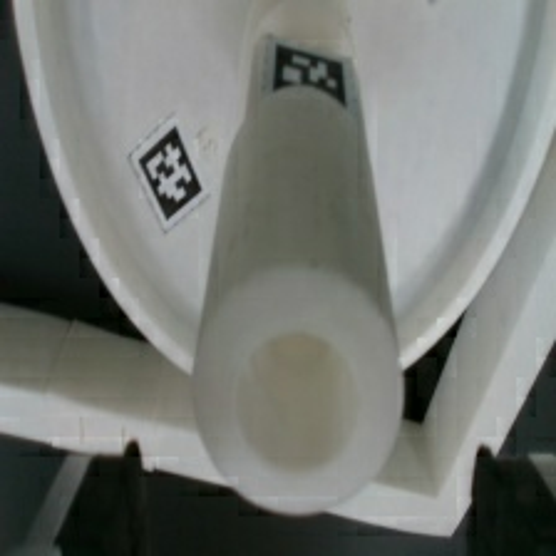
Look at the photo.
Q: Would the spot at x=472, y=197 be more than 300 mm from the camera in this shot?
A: no
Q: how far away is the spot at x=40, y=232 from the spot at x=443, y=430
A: 215 mm
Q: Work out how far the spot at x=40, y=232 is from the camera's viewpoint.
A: 188 mm
